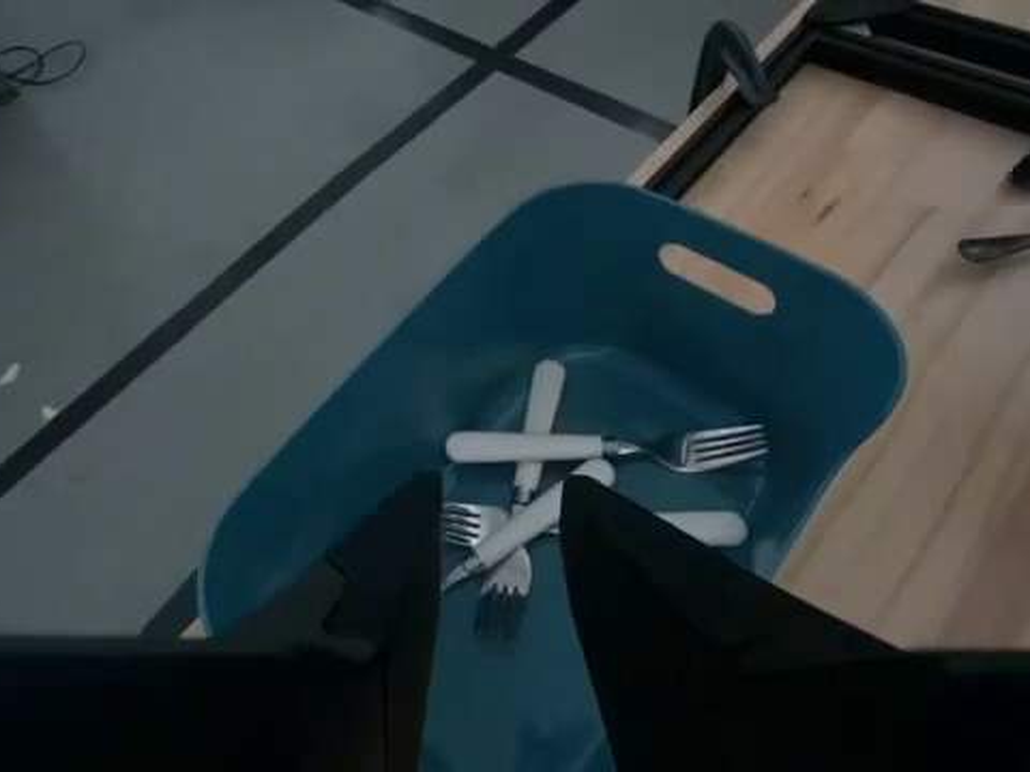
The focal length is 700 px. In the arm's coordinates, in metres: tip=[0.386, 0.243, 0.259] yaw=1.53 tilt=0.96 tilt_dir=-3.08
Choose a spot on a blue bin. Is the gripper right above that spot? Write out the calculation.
Blue bin: pixel (833, 342)
Where the gripper would land: (555, 751)
Gap right in the picture ≈ 0.140 m
Gap up in the picture ≈ 0.150 m
Picture right, in the arm's axes = (cos(yaw), sin(yaw)) = (cos(1.53), sin(1.53)) = (0.041, 0.999)
Picture up, in the arm's axes = (-sin(yaw), cos(yaw)) = (-0.999, 0.041)
Move = gap right * picture right + gap up * picture up = 0.140 * (0.041, 0.999) + 0.150 * (-0.999, 0.041) = (-0.144, 0.146) m
Goal = tip + move = (0.386, 0.243) + (-0.144, 0.146) = (0.242, 0.389) m
Length of the move = sqrt((-0.144)^2 + 0.146^2) = 0.205 m
Lined up (within 0.02 m)? 0.205 >= 0.02, so no
